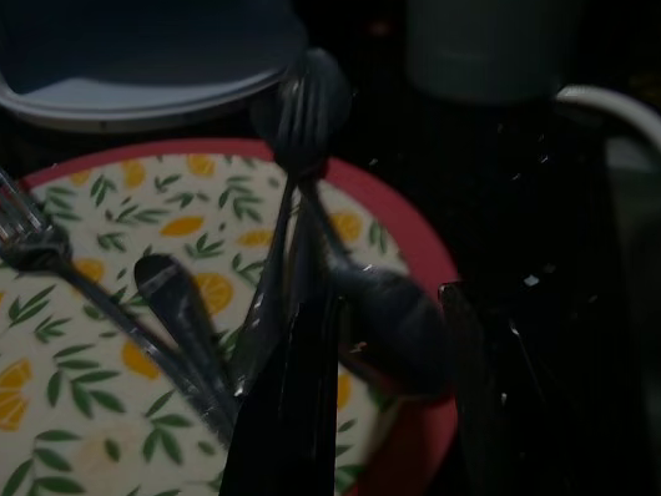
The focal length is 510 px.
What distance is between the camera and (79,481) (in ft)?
0.467

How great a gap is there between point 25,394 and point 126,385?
0.103 feet

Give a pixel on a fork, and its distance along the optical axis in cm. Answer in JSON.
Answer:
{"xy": [298, 109], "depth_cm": 24.6}

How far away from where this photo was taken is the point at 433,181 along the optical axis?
0.257 metres

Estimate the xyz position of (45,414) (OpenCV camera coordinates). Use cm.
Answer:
(-8.8, 5.1, 15.9)

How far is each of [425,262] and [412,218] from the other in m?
0.026

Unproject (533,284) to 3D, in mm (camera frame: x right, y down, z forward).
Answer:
(82, 15, 204)

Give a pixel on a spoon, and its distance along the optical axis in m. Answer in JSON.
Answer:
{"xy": [388, 324], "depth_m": 0.133}

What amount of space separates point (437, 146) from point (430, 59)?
6.7cm

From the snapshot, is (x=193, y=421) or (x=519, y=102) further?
(x=519, y=102)

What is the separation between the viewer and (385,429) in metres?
0.132

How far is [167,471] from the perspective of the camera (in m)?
0.144

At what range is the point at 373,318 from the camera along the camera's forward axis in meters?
0.135

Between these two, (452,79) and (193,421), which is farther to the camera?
(452,79)

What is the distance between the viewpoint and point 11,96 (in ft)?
1.016

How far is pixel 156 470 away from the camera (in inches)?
5.68

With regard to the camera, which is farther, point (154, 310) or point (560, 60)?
point (560, 60)

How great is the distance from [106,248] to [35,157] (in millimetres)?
127

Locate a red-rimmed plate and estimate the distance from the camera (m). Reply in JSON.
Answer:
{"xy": [53, 434], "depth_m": 0.153}

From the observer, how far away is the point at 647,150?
0.309 metres
